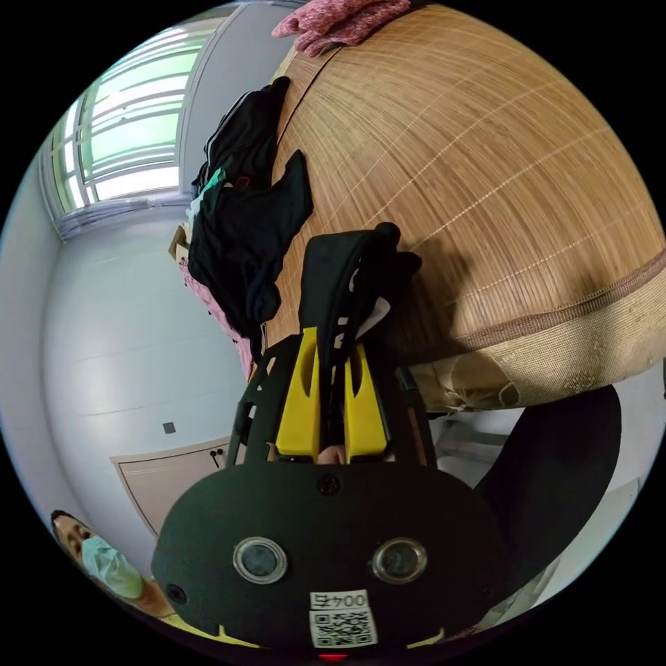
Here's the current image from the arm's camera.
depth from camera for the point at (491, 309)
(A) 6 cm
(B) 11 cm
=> B
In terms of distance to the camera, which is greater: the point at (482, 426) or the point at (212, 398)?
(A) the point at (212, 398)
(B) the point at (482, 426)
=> A
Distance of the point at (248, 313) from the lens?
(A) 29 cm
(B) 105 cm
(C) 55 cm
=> C
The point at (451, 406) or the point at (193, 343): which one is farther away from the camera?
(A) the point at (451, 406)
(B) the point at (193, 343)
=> B
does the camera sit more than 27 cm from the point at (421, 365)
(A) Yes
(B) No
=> B
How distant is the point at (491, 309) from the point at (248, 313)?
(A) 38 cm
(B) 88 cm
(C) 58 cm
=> C
